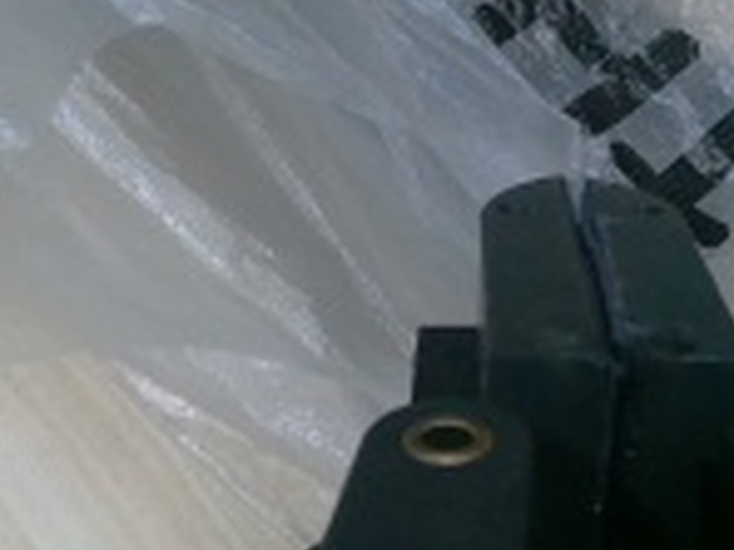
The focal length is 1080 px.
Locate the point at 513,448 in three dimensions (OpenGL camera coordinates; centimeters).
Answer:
(1.0, -1.2, -7.3)

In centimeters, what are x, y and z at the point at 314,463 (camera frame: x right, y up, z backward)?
(-1.0, -3.7, -21.5)

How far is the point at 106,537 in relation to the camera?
219 millimetres

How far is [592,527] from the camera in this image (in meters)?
0.083

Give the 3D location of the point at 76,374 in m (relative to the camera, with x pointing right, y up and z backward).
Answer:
(-0.059, -0.020, -0.231)

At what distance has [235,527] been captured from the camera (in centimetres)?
21.6

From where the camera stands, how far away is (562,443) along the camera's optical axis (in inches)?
3.24

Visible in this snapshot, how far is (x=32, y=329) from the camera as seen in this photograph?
233mm

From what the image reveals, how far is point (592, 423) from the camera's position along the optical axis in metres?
0.082

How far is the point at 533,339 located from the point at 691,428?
0.014 metres

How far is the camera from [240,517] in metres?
0.217

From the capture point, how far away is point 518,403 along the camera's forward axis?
0.269ft

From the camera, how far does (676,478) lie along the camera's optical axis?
0.080m
